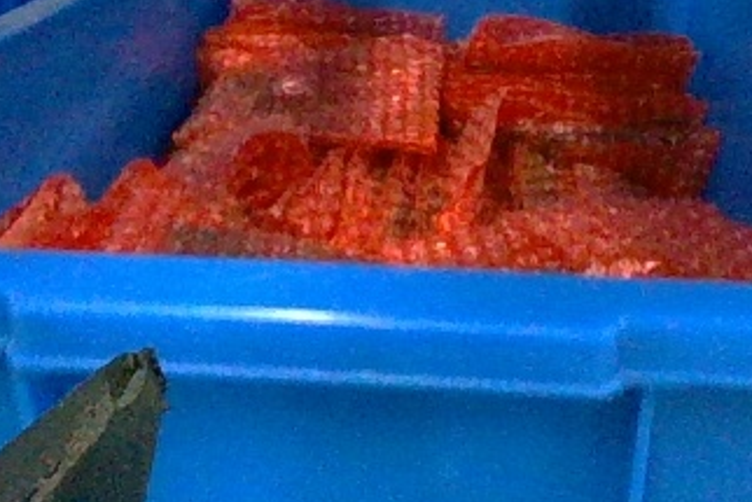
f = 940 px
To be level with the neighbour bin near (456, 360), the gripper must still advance 6.3 cm.
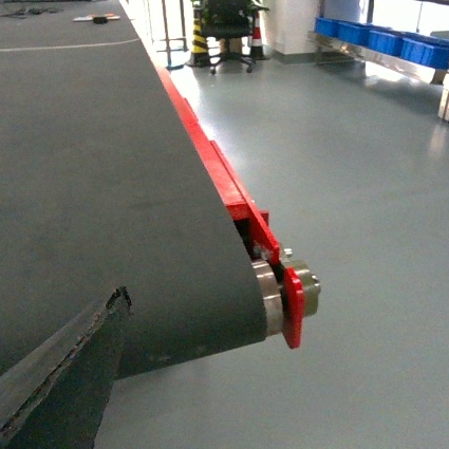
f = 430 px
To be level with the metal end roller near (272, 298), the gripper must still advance 25.5 cm.
